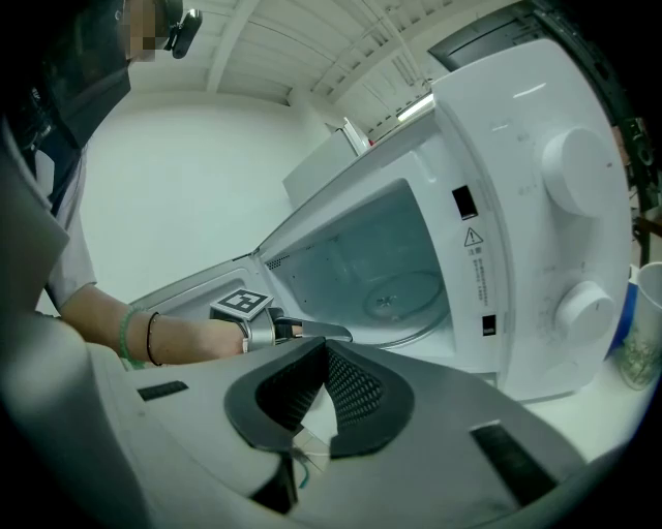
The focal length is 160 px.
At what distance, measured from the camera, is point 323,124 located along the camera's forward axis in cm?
140.5

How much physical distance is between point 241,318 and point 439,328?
25.1 cm

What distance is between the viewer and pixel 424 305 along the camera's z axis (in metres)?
0.25

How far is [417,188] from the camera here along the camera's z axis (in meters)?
0.11

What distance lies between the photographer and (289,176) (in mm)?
964

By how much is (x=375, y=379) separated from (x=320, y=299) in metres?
0.36

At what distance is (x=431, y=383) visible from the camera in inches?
1.95

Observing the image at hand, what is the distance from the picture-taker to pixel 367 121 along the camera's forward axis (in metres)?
2.35

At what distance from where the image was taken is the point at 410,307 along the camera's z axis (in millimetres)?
267

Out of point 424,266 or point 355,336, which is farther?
point 424,266

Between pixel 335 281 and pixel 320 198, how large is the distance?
332mm

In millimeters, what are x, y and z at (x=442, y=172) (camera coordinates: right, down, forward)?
(82, -66, 90)

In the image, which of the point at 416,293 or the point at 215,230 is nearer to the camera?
the point at 416,293

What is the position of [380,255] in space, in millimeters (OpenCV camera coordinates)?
(144, -20, 435)

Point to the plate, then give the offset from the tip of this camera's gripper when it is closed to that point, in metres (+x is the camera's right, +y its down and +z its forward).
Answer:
(408, 294), offset (0.173, 0.016, 0.201)

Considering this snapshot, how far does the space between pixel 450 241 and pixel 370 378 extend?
0.11m

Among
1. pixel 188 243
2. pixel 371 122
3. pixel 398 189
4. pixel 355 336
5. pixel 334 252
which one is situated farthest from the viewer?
pixel 371 122

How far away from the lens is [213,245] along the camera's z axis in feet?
2.40
